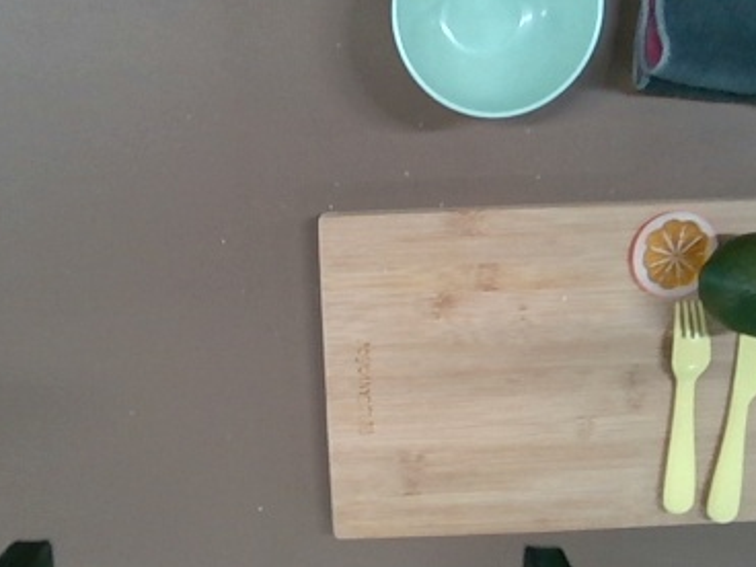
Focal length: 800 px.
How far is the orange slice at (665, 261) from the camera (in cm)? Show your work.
Real size ≈ 5.8 cm
Opposite edges: (651, 293), (689, 211)
Size in the image = √((689 − 651)² + (293 − 211)²) = 90 px
Depth = focal length × real size ÷ size in the image = 800 × 5.8 ÷ 90 = 51.6 cm
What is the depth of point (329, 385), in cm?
54.5
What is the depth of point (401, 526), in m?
0.572
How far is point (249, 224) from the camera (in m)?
0.532
